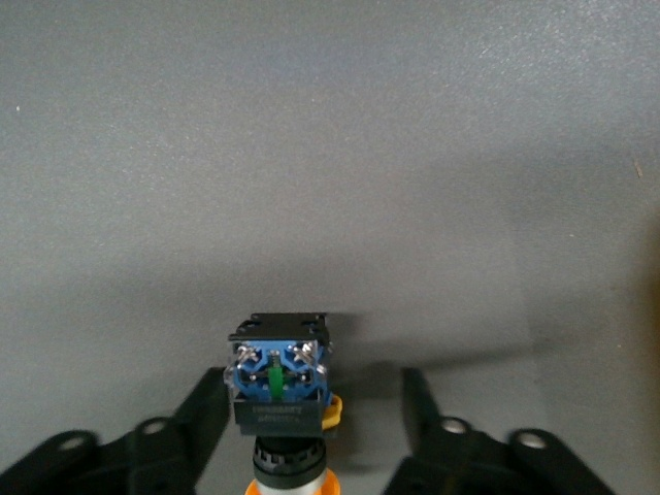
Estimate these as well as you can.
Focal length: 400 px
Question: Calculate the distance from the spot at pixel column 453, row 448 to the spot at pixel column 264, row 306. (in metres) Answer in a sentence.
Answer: The distance separating the spot at pixel column 453, row 448 and the spot at pixel column 264, row 306 is roughly 0.095 m.

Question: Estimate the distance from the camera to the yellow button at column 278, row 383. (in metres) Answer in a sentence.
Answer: The range from the camera to the yellow button at column 278, row 383 is 0.143 m.

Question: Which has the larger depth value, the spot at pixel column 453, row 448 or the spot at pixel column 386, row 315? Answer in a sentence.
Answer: As for the spot at pixel column 453, row 448 and the spot at pixel column 386, row 315, the farther away is the spot at pixel column 386, row 315.

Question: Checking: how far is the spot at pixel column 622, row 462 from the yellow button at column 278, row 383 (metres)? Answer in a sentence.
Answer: In the real scene, the spot at pixel column 622, row 462 and the yellow button at column 278, row 383 are separated by 0.151 m, point to point.

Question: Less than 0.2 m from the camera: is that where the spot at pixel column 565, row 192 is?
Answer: yes

